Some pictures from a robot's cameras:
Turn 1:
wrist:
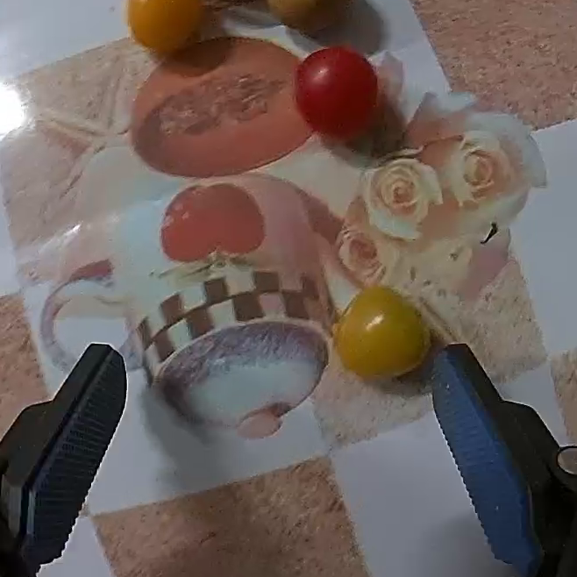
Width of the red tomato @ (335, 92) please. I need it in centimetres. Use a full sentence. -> Measured across, the red tomato @ (335, 92) comes to 2.2 cm.
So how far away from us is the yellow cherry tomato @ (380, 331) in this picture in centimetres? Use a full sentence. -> The z-distance from the camera to the yellow cherry tomato @ (380, 331) is 11.8 cm.
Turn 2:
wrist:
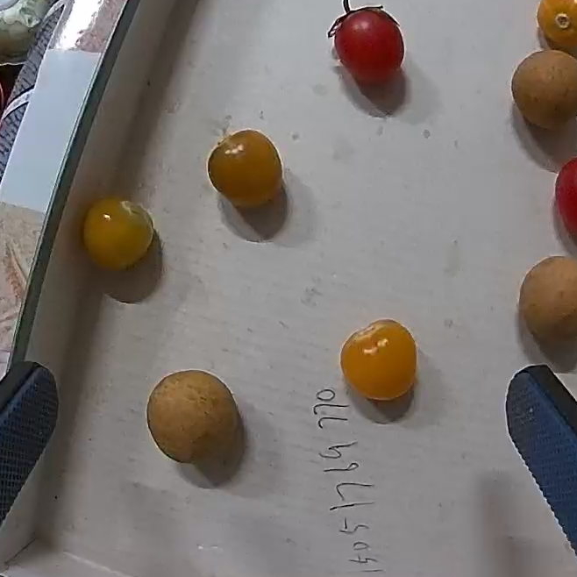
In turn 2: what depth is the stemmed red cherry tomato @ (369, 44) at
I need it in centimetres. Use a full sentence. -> The picture puts the stemmed red cherry tomato @ (369, 44) at a depth of 15.9 cm.
